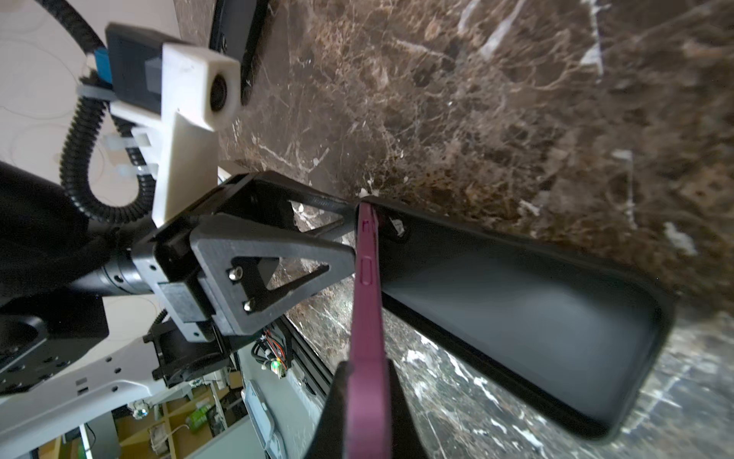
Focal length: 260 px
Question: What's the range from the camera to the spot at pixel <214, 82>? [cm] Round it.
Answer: 12 cm

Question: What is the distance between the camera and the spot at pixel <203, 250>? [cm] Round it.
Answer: 12 cm

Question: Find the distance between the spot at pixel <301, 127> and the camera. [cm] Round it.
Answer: 23 cm

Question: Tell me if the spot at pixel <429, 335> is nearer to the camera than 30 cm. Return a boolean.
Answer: true

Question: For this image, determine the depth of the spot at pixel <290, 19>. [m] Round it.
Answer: 0.20 m

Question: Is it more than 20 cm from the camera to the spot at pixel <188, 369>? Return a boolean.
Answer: true

